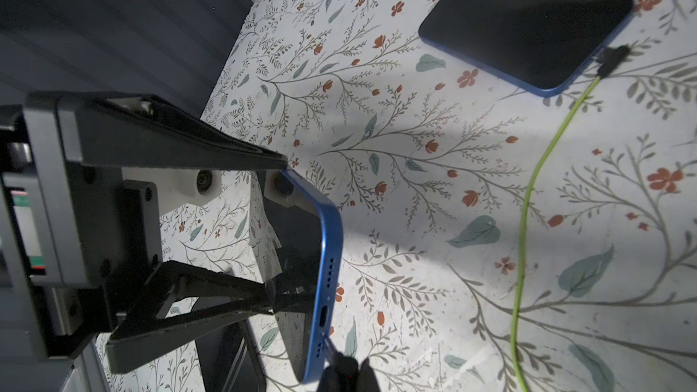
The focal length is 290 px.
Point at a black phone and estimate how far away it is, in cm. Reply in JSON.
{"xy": [526, 26], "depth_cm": 22.0}
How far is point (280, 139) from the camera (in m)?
0.374
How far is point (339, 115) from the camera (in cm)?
32.2
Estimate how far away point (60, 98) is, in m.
0.086
